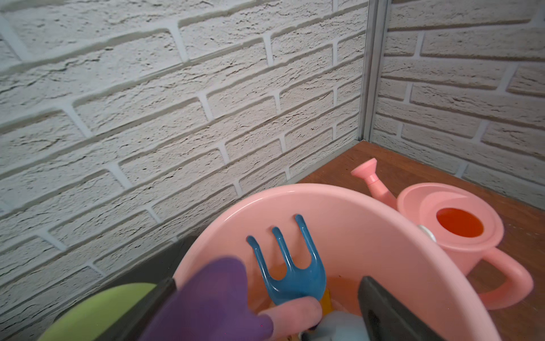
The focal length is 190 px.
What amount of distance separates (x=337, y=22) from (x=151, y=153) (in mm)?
448

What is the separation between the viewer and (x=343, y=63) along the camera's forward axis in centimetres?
46.2

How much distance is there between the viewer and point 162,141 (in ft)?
1.076

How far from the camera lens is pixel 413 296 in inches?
5.91

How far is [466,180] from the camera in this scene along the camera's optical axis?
0.431m

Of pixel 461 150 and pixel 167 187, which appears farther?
pixel 461 150

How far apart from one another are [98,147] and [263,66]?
301 millimetres

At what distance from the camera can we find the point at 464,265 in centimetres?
20.2

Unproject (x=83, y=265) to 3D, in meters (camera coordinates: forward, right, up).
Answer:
(0.349, -0.340, -0.156)

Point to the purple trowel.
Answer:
(212,301)

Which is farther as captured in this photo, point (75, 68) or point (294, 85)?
point (294, 85)

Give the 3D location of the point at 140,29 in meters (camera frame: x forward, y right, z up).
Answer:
(0.255, -0.171, 0.182)

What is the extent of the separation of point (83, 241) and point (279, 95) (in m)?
0.444

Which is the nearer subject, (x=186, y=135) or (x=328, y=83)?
(x=186, y=135)

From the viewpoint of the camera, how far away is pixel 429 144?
18.37 inches

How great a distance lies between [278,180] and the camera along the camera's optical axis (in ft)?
1.683

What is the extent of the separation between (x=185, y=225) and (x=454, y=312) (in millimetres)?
431

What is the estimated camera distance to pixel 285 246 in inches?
9.02

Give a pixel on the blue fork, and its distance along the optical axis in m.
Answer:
(290, 266), 0.222 m
